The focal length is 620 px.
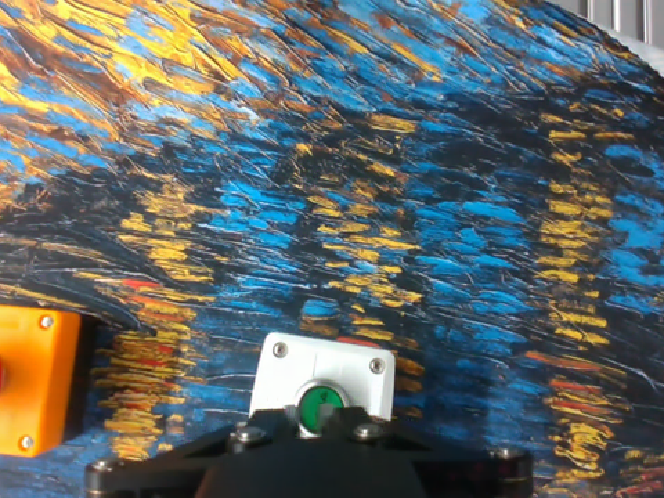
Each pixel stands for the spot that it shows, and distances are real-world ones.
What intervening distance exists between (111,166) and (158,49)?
8.6 cm

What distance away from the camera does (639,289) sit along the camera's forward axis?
16.58 inches

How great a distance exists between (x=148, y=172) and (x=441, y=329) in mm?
218

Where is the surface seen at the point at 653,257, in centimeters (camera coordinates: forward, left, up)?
(42.4, -21.5, -0.6)

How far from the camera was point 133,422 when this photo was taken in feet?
1.27

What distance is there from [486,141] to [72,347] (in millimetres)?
291

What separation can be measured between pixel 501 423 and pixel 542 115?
0.21 meters

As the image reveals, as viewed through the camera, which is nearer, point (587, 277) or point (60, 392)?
point (60, 392)

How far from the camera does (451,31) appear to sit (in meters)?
0.44

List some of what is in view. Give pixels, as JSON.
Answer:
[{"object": "small green button", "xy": [320, 407]}]

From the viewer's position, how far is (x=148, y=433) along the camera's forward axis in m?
0.39

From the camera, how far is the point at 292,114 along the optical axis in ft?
1.38

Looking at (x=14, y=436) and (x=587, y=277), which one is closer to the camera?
(x=14, y=436)

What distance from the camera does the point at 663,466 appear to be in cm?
40.8

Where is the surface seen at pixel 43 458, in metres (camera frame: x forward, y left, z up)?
(0.382, 0.176, -0.128)

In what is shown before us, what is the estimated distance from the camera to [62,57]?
415 millimetres

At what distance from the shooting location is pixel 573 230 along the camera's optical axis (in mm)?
423
